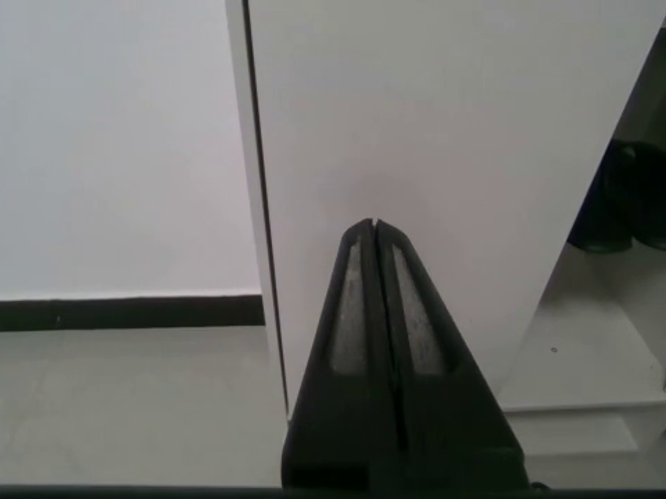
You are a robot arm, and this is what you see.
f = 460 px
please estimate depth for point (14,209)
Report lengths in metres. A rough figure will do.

Around 0.60 m.

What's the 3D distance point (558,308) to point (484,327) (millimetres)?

About 280 mm.

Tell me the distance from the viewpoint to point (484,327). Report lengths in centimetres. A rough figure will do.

Looks like 39 cm.

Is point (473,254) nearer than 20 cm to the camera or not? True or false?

False.

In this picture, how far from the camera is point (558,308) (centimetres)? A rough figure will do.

I'd say 61 cm.

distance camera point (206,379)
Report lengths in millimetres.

Somewhere near 666 mm.

